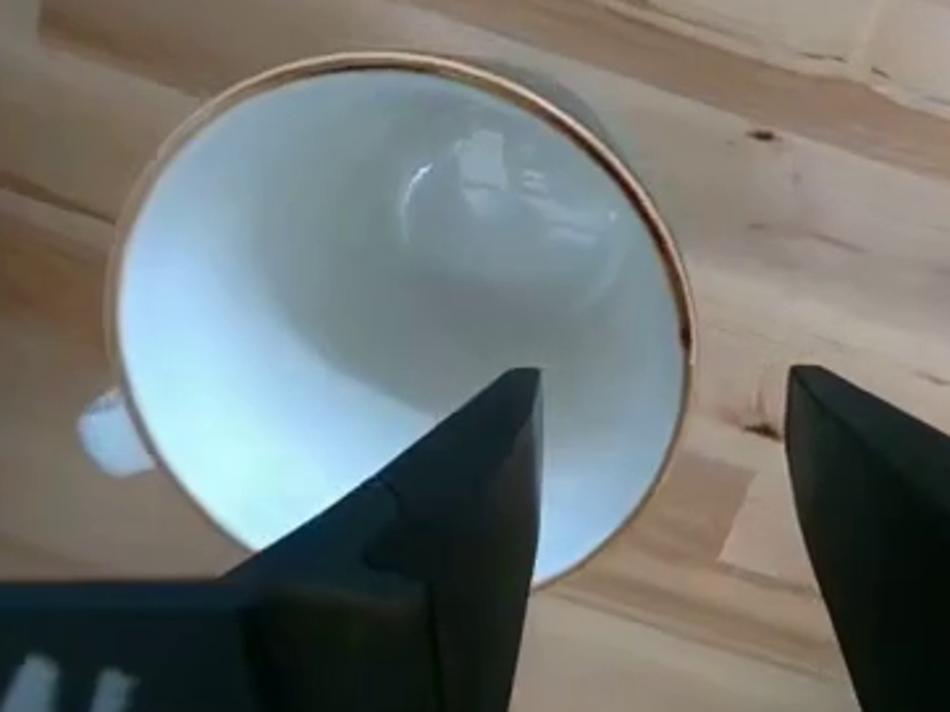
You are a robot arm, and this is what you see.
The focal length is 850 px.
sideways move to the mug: 0.066 m to the left
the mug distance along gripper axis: 0.127 m
